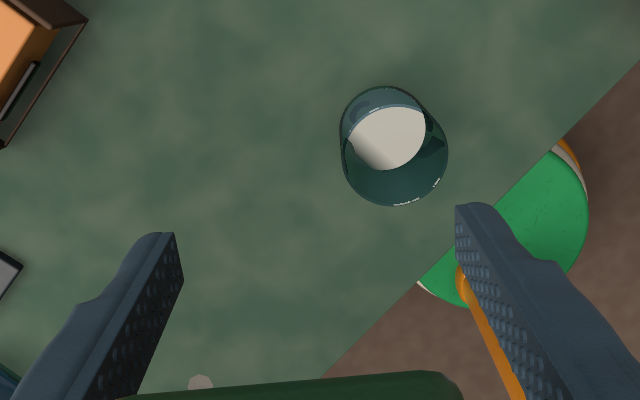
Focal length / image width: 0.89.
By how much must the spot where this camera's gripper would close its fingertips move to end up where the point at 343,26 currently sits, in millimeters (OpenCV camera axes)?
(18, -135, 234)

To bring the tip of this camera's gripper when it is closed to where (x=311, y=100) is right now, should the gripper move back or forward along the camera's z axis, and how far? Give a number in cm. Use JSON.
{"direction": "forward", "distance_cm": 25.3}

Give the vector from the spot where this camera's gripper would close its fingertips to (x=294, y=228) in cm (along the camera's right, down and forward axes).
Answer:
(-1.9, 1.0, 29.1)

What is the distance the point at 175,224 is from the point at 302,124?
13.1 cm

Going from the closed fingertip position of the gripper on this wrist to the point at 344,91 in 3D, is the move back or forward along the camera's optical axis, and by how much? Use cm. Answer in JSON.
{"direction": "forward", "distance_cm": 25.1}

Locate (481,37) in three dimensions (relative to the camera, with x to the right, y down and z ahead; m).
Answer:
(0.114, -0.115, 0.405)

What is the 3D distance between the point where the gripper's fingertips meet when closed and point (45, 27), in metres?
0.268

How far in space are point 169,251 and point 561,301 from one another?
101mm

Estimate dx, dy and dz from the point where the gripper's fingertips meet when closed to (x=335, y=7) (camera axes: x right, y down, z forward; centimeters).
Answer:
(1.2, -14.6, 22.9)

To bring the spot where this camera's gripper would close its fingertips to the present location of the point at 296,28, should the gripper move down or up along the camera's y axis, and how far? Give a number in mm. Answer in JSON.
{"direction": "up", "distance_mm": 133}

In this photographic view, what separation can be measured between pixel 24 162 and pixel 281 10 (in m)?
0.227

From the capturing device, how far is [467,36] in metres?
0.405

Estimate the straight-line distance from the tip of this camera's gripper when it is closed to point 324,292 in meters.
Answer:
0.319

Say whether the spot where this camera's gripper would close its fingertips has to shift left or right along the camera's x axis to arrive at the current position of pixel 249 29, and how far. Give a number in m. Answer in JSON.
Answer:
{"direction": "left", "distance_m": 0.048}

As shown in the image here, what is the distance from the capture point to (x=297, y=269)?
1.549ft

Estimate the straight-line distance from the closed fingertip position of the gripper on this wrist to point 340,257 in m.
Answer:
0.303

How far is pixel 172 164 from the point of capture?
1.439 feet

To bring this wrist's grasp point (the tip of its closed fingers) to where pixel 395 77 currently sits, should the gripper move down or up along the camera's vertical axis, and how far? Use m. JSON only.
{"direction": "up", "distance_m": 0.102}

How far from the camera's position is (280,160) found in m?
0.438

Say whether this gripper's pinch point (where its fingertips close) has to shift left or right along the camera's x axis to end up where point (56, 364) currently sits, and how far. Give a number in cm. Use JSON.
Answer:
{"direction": "left", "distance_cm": 4.9}
